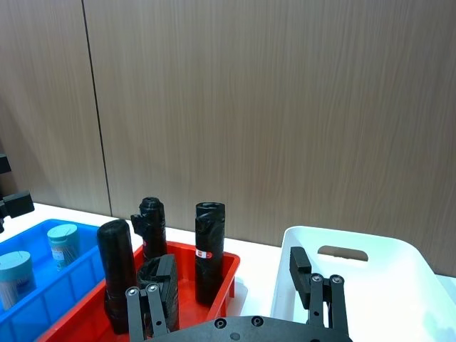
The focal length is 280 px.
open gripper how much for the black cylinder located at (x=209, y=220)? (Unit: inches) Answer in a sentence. Width-wise, the black cylinder located at (x=209, y=220) comes in at 1.6 in.
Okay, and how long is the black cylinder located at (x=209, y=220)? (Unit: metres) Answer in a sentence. The maximum extent of the black cylinder located at (x=209, y=220) is roughly 0.163 m.
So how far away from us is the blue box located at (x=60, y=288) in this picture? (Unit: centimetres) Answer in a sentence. The blue box located at (x=60, y=288) is at a depth of 41.7 cm.
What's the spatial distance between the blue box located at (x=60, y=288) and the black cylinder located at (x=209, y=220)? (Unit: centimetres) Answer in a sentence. Taking depth into account, the blue box located at (x=60, y=288) and the black cylinder located at (x=209, y=220) are 24.7 cm apart.
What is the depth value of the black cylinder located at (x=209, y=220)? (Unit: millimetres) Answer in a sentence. In this image, the depth of the black cylinder located at (x=209, y=220) is roughly 414 mm.
